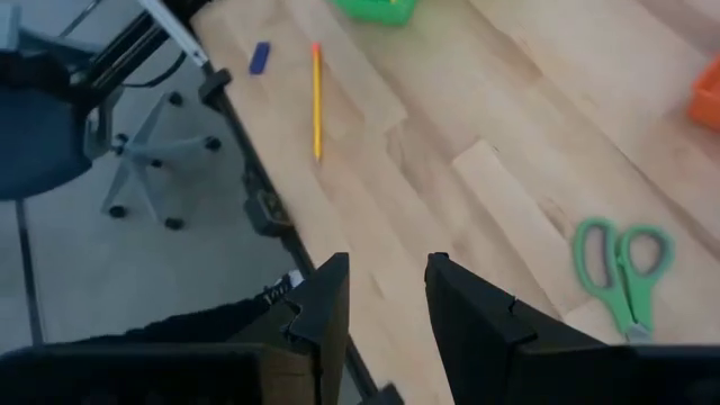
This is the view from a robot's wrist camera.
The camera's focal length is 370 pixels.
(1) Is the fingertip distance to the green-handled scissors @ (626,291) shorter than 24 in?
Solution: yes
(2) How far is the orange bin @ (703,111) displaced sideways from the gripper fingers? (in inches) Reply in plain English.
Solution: 11.2 in right or so.
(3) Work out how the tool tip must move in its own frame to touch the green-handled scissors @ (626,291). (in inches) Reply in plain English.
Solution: You'd move 8.9 in right, 5.1 in down and 7.0 in forward.
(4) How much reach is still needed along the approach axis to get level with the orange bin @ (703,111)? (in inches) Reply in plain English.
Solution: Something like 8.8 in.
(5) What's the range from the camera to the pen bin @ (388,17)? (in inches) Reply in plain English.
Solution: That's 17.7 in.
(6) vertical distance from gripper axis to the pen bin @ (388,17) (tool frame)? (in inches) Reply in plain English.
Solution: Roughly 4.6 in up.
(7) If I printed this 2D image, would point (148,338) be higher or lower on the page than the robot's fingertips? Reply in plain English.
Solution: Point (148,338) is lower in the 2D image.
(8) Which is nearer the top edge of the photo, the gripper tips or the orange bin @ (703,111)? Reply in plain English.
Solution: The orange bin @ (703,111) is nearer the top of the photo than the gripper tips.
